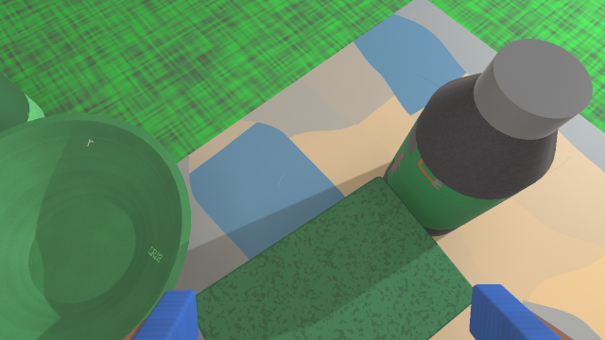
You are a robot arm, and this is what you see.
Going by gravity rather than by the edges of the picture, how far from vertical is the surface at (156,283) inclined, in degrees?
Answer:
45 degrees
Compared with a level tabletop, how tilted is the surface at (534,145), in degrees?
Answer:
59 degrees
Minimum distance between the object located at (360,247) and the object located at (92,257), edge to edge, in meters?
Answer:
0.010 metres
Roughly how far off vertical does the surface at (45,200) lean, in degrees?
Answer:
48 degrees
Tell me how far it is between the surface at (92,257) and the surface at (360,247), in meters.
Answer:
0.136 metres
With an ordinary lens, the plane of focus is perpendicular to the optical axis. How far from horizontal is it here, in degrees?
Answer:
23 degrees
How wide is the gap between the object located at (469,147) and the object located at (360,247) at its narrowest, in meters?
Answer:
0.006 metres
